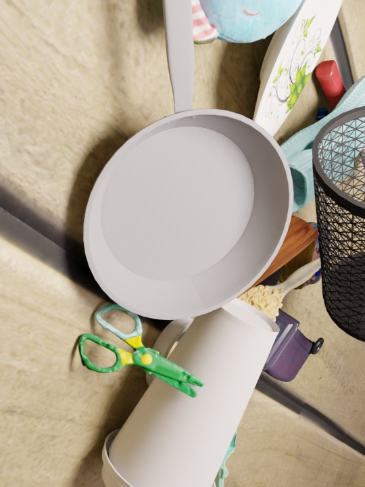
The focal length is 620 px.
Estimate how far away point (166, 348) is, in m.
0.73
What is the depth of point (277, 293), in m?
0.82
